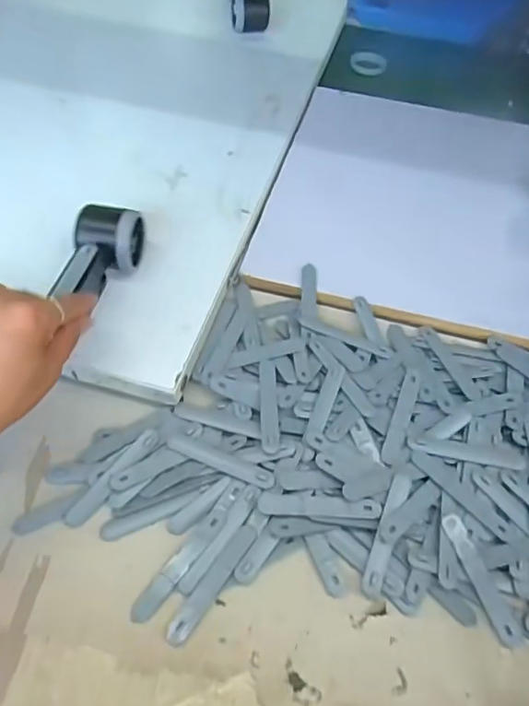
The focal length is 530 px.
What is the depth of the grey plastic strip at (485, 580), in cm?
39.5
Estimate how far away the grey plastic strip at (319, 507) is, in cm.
41.4
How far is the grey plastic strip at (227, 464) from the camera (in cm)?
44.1
